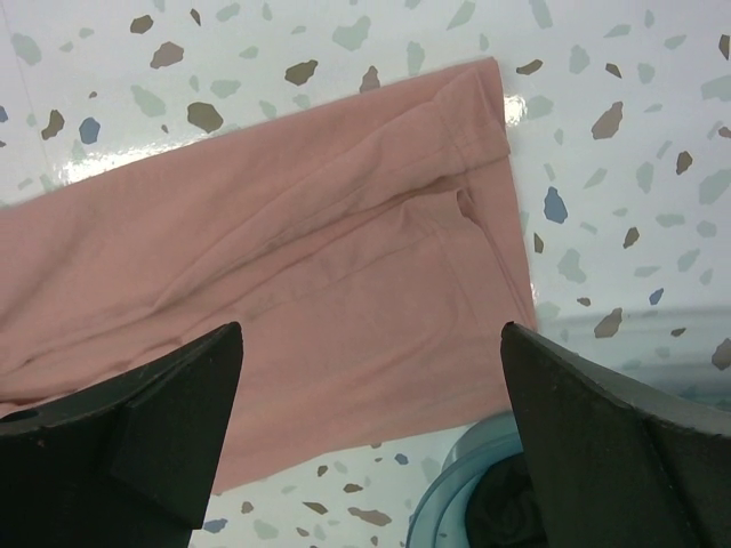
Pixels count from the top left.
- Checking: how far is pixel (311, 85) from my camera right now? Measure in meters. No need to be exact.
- 0.25 m
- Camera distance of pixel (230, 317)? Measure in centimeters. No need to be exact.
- 29 cm
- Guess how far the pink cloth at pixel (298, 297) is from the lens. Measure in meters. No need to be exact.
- 0.28 m
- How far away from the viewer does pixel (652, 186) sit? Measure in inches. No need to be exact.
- 10 in
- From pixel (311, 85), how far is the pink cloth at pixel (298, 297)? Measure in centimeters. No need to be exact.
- 12 cm
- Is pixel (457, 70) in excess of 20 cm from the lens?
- yes
